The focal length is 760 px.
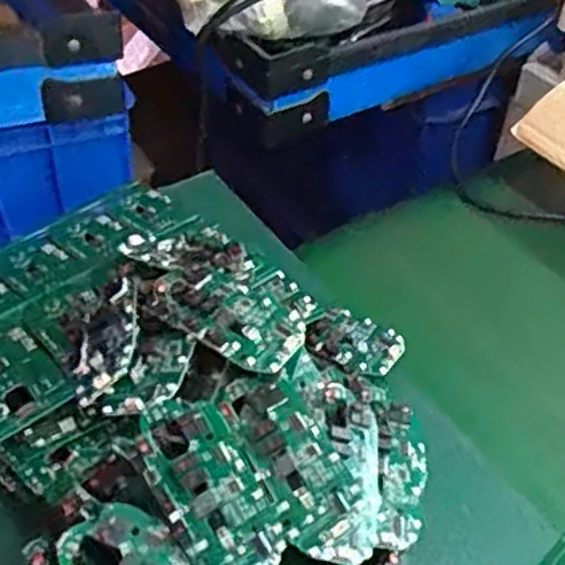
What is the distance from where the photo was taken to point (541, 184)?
2.548 feet

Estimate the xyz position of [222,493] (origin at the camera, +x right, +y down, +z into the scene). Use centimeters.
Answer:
(-2.8, 10.3, 39.2)

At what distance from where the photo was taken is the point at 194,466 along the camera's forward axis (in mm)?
393

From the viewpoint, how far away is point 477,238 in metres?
0.62

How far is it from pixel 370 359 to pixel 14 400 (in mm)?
218

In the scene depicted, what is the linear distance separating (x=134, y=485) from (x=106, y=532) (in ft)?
0.08

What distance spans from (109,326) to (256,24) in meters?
0.35

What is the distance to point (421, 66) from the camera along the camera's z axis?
741 mm

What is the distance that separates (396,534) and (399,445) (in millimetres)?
55

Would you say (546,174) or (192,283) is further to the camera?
(546,174)

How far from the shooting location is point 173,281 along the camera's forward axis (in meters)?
0.46

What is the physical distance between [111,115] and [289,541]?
0.45 m

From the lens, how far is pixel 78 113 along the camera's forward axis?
0.69 metres

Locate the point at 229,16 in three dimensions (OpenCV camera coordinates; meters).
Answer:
(-0.046, -0.239, 0.672)

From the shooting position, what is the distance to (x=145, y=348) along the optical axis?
447 mm

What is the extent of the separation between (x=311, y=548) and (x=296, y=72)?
15.93 inches

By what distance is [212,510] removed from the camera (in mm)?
389

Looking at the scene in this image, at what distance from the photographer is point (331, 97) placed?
2.280 feet

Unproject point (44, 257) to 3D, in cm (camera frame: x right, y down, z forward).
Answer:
(-17.4, -2.0, 58.3)
